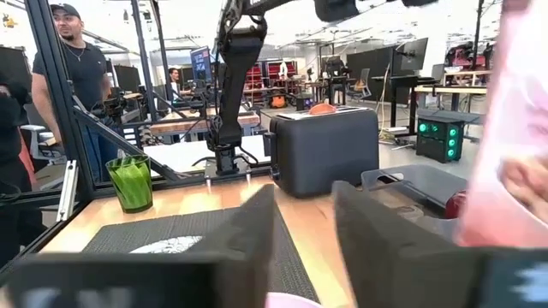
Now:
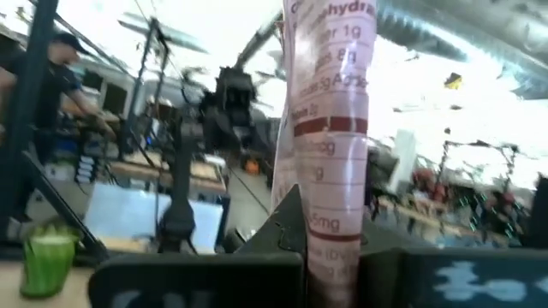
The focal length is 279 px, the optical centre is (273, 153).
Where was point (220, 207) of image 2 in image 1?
[260, 136]
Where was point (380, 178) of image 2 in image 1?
[411, 65]
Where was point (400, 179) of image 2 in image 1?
[434, 63]
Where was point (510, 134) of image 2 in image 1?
out of view
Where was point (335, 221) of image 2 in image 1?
moved
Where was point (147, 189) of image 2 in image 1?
[189, 140]
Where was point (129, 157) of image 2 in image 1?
[163, 118]
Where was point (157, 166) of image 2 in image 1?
[189, 117]
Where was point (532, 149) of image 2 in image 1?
out of view
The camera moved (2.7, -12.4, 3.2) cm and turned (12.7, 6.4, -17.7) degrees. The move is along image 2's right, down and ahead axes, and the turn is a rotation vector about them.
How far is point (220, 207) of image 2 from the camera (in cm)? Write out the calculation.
In image 1: (260, 136)
Lens distortion: small
Corrected for the turn = (260, 136) rotated by (-12.7, -6.4, 17.7) degrees = (225, 189)
Shift in y = 189 − 207 = -18 px
Pixels from centre = 189 − 153 = 36 px
Depth = (focal length × move down − pixels from centre × move ahead) / shift = (279 × (-12.4) − 36 × 3.2) / (-18) = (-3459.6 − 115.2) / (-18) = -3574.8 / (-18) = 198.6 cm
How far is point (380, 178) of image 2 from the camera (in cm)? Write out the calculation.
In image 1: (411, 65)
Lens distortion: small
Corrected for the turn = (411, 65) rotated by (-12.7, -6.4, 17.7) degrees = (381, 169)
Shift in y = 169 − 178 = -9 px, too small to triangulate
Depth ≈ 410.0 cm
